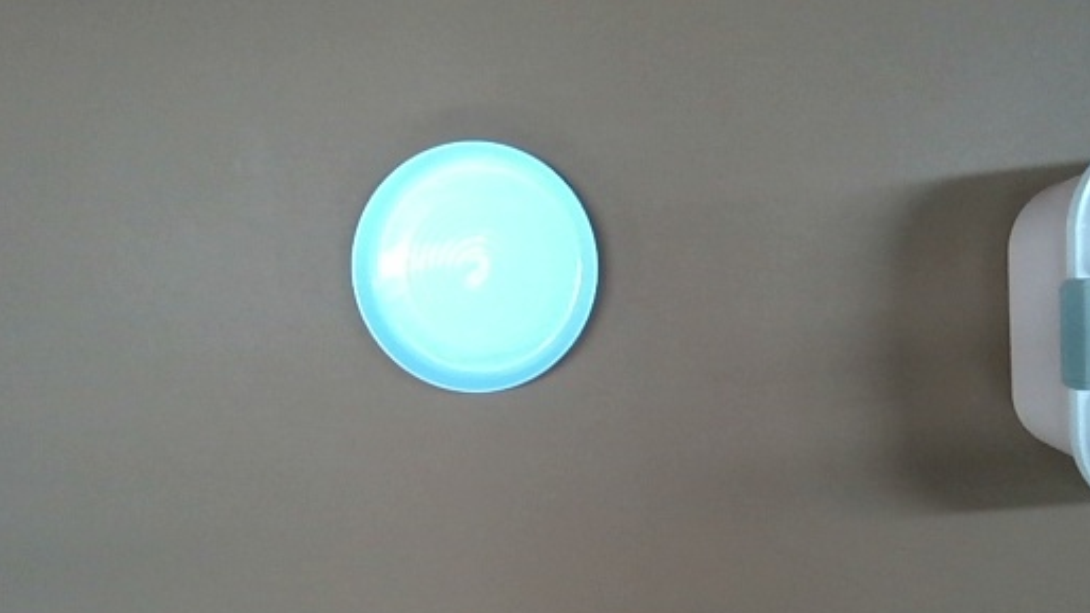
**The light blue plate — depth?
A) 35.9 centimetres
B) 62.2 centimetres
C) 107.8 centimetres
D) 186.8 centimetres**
B

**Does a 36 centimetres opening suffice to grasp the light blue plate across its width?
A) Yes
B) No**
A

